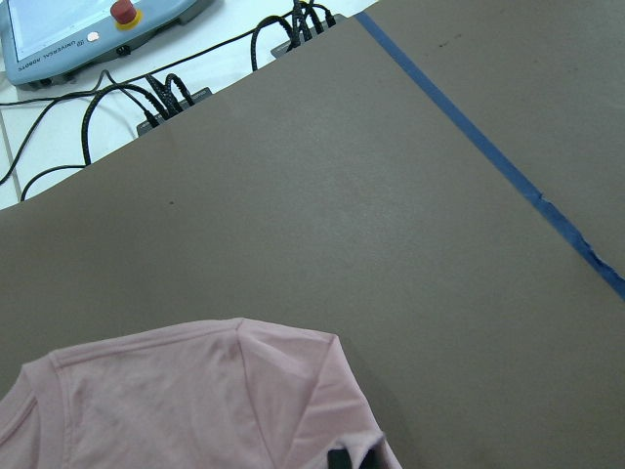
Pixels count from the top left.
Q: What is the depth separation between the surface at <168, 221> and the surface at <125, 111>, the farther of the two? (Unit: inches) Tell me briefly.
A: 7.9 inches farther.
Q: Do you think the surface at <377, 203> or the surface at <470, 315> is closer to the camera? Tell me briefly.
A: The surface at <470, 315>, it seems.
Q: camera to the surface at <31, 406> distance pls
(Unit: inches) Tell me briefly.
A: Roughly 11.4 inches.
Q: How much farther off is the surface at <8, 170> than the surface at <232, 412>? (Unit: inches) Tell me briefly.
A: 10.6 inches behind.
Q: Estimate the real-world distance between the surface at <377, 203> and the surface at <8, 170>. (Unit: inches) Tell me briefly.
A: 18.4 inches or so.
